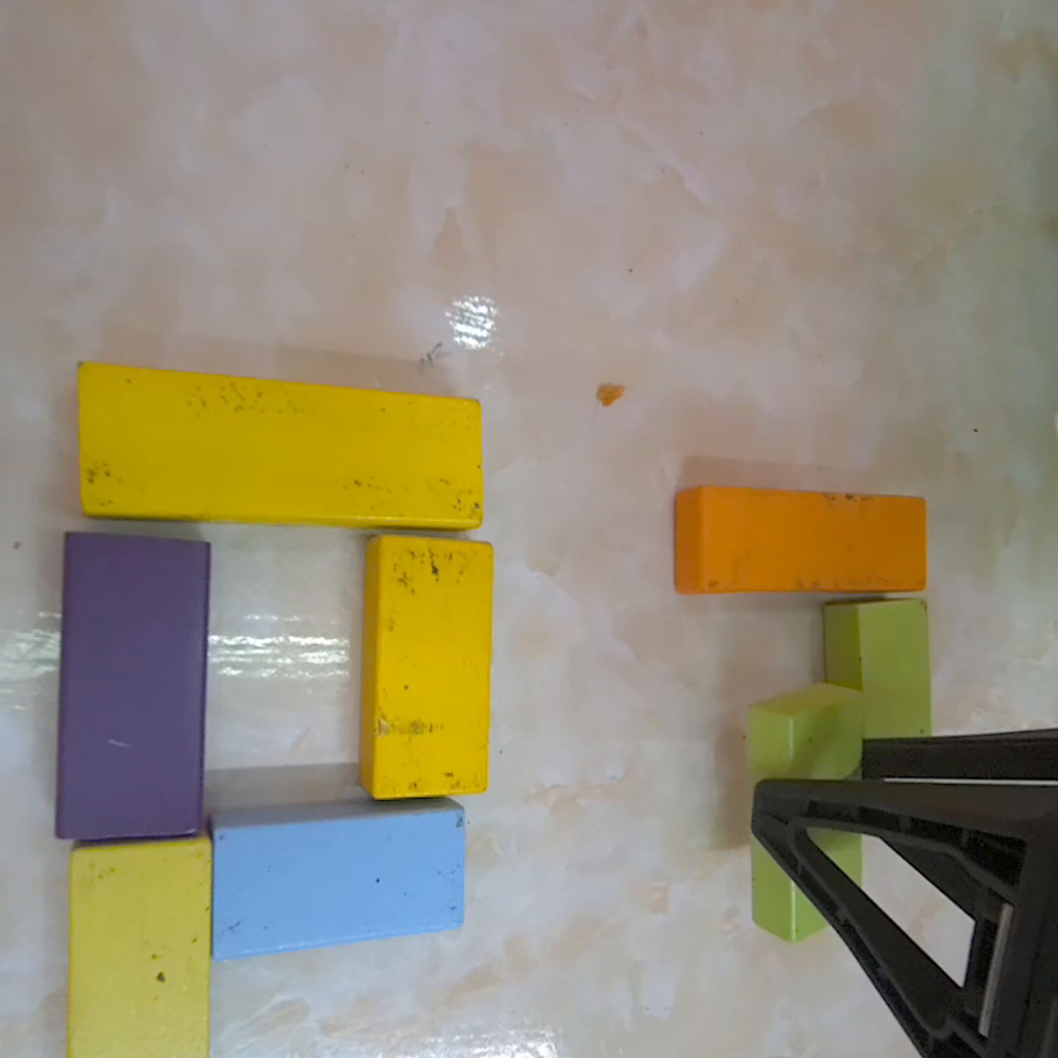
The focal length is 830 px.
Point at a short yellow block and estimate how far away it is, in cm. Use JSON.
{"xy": [424, 665], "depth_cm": 20.0}
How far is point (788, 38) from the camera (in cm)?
25.4
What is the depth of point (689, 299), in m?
0.243
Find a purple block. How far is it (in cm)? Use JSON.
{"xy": [135, 683], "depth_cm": 17.5}
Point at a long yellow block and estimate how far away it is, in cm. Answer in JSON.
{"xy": [277, 444], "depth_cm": 18.5}
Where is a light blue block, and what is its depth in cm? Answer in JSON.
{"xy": [338, 874], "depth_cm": 19.3}
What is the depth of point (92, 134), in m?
0.183
